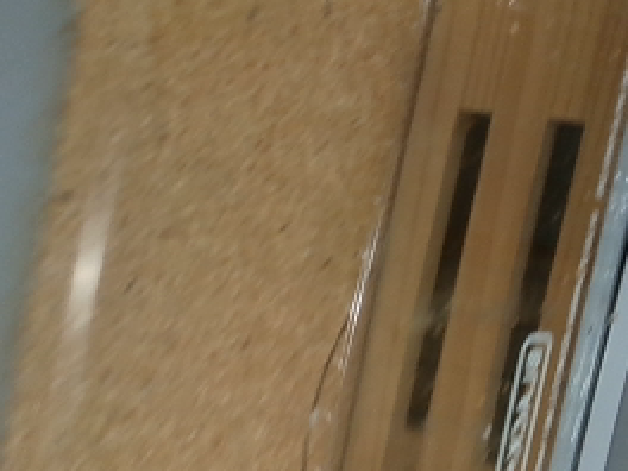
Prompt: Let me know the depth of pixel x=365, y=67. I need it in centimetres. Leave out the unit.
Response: 18.5

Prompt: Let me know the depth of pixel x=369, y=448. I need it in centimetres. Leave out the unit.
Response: 20.7

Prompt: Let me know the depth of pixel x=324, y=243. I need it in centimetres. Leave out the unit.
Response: 18.9

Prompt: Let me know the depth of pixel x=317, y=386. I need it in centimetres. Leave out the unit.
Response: 20.1

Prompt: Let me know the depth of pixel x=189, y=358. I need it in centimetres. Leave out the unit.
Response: 16.1

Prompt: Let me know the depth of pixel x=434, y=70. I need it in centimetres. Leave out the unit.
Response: 19.8

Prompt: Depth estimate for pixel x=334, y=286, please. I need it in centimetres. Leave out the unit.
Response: 19.7

